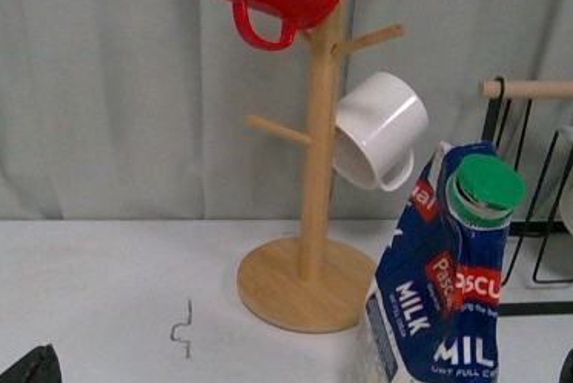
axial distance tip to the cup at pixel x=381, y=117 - 367 millimeters.
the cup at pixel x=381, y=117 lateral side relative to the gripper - Right.
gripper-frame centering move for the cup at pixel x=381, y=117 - 97 millimeters right, 94 millimeters down.
